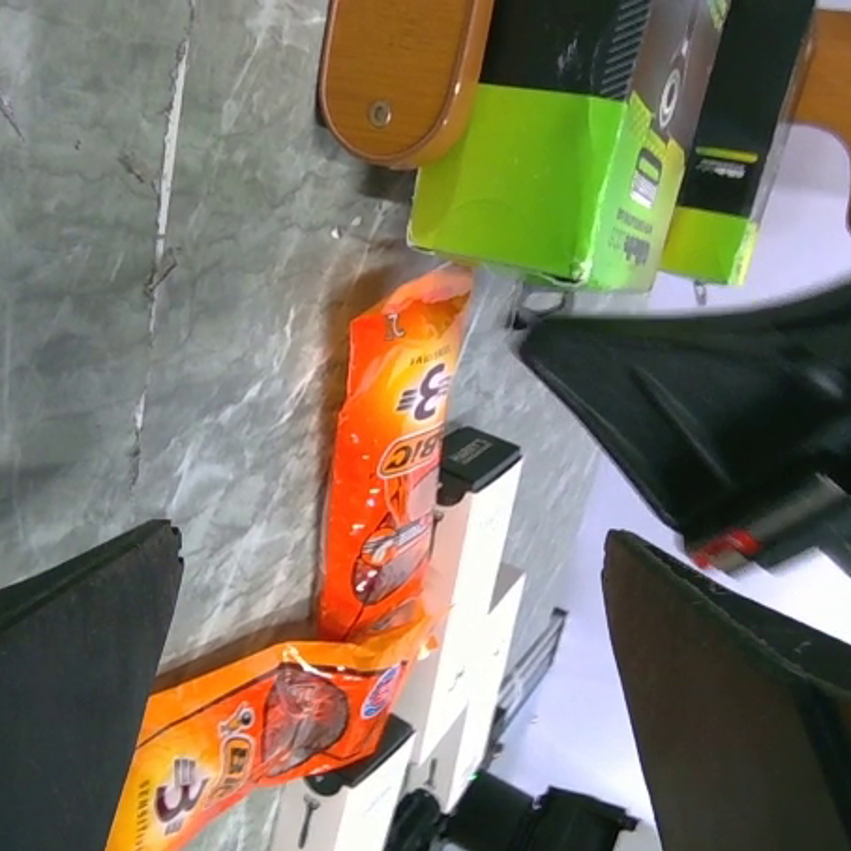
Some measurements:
Prompt: How far must you still advance to be level with the orange packet at (407, 342) (mm)?
Response: approx. 103 mm

Prompt: Left or right: which way must the jaws travel to line up with the white box at (336, 816)?
Response: left

